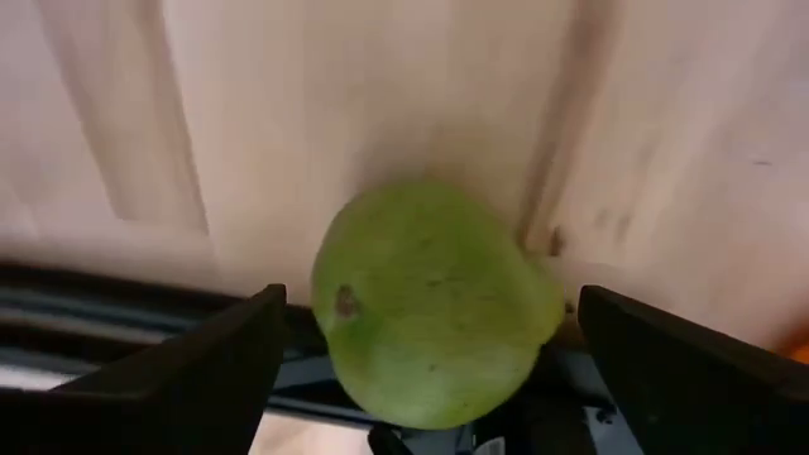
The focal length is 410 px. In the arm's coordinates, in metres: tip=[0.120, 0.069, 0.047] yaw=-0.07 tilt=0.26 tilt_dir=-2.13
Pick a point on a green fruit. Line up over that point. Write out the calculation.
Green fruit: at (430, 303)
Where the gripper would land: (440, 292)
Offset right in the image ≈ -0.002 m
Offset up in the image ≈ -0.002 m
Image right, in the arm's axes = (cos(yaw), sin(yaw)) = (cos(-0.07), sin(-0.07)) = (0.998, -0.070)
Image up, in the arm's axes = (-sin(yaw), cos(yaw)) = (0.070, 0.998)
Move = offset right · image right + offset up · image up = -0.002 · (0.998, -0.070) + (-0.002) · (0.070, 0.998) = (-0.002, -0.002) m
Target = tip + move = (0.120, 0.069) + (-0.002, -0.002) = (0.118, 0.067) m
Length of the move = √((-0.002)² + (-0.002)²) = 0.003 m
Lined up to begin with (within 0.02 m)? 0.003 < 0.02, so yes
